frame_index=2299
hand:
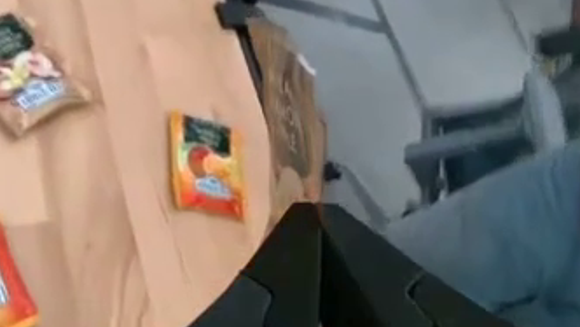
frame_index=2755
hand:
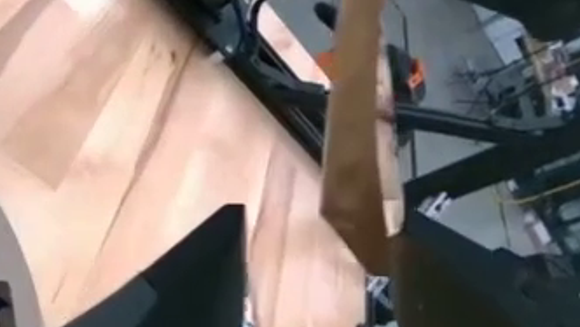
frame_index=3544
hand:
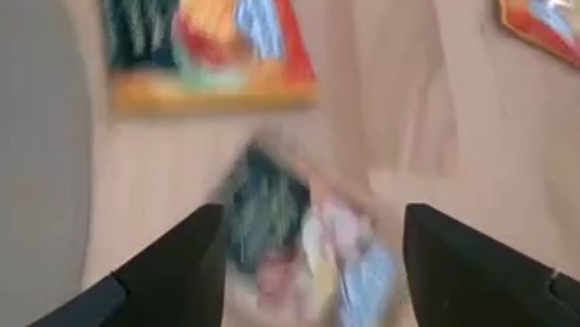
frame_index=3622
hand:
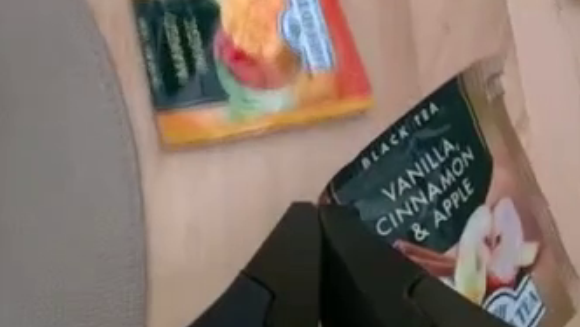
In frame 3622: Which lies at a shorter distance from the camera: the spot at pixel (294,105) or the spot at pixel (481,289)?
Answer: The spot at pixel (481,289)
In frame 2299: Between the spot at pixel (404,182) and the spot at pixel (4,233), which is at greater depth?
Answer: The spot at pixel (404,182)
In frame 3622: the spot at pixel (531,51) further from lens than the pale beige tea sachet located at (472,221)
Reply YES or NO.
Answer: YES
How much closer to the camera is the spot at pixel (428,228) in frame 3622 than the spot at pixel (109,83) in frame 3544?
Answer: 0.2 feet
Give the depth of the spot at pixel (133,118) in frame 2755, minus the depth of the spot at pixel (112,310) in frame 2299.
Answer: 0.4 feet
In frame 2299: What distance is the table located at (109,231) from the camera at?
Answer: 1.1 feet
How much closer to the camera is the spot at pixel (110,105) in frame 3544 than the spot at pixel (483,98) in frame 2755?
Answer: 16.9 feet
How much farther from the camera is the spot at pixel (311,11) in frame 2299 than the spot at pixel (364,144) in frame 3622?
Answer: 6.7 feet
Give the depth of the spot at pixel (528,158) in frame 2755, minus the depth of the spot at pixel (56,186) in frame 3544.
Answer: 1.6 feet
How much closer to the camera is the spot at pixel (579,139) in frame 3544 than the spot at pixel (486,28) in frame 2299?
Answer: 10.4 feet
